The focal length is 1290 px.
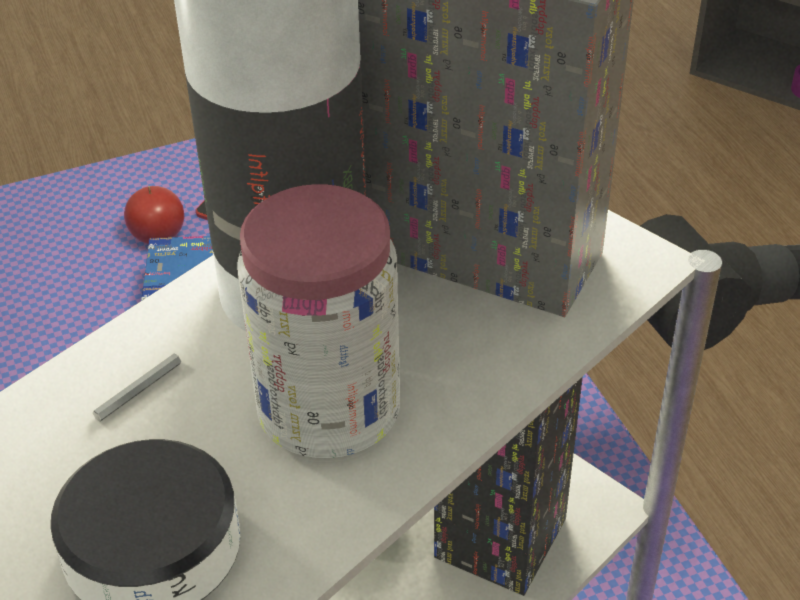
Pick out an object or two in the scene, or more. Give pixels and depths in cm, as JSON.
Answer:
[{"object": "can", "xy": [146, 523], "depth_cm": 59.0}, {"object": "jar", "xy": [321, 319], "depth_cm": 58.7}]

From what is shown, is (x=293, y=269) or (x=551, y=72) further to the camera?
(x=551, y=72)

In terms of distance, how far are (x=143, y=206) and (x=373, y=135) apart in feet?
2.70

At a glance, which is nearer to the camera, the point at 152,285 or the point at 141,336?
the point at 141,336

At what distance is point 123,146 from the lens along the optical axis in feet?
9.65

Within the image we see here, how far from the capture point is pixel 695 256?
0.77 m

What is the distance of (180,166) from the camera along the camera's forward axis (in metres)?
1.64

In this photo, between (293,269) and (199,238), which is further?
(199,238)

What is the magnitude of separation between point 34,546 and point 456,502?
1.012 ft

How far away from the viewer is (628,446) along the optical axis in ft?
4.24

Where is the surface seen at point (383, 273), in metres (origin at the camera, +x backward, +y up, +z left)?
(-0.600, 0.012, 0.008)

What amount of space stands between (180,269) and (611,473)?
0.51 meters

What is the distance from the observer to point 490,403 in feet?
2.25

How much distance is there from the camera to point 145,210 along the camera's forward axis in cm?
148.4

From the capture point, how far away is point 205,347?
2.367 feet

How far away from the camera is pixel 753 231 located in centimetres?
268.9

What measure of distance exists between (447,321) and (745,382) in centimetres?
175.9

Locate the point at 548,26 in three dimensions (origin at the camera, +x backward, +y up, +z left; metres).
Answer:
(-0.615, 0.130, -0.071)
